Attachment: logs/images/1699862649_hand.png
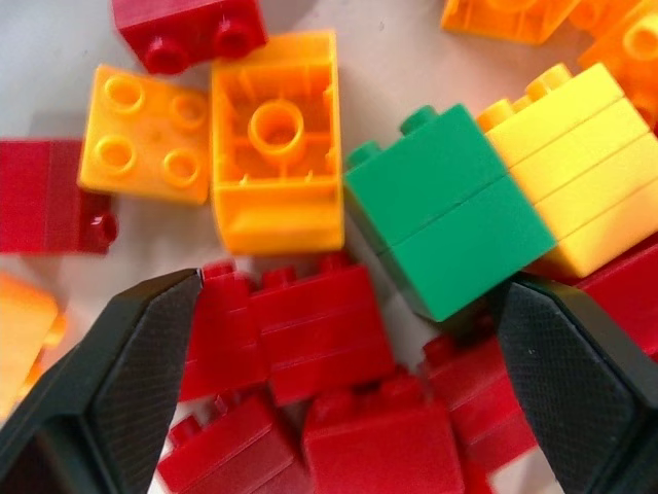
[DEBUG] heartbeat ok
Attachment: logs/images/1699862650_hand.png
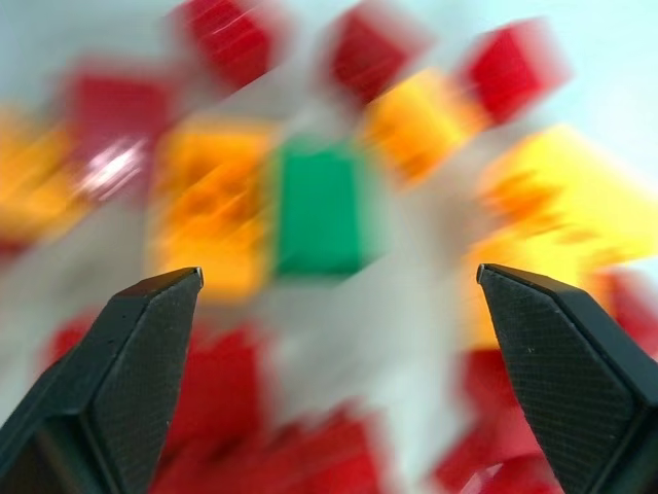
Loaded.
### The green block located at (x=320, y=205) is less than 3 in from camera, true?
No.

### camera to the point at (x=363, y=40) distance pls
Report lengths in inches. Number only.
6.2

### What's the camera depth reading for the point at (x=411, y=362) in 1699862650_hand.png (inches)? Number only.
5.6

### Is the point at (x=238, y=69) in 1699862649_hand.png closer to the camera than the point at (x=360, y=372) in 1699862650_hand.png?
Yes.

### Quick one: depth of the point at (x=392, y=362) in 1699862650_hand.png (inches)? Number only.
5.5

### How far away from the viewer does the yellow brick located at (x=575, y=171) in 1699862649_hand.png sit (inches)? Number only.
3.5

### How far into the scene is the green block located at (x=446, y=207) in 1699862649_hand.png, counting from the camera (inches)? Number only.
3.4

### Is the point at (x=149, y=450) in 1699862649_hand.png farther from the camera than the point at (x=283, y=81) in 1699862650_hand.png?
No.

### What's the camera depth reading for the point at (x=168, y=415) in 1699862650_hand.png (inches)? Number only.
3.2

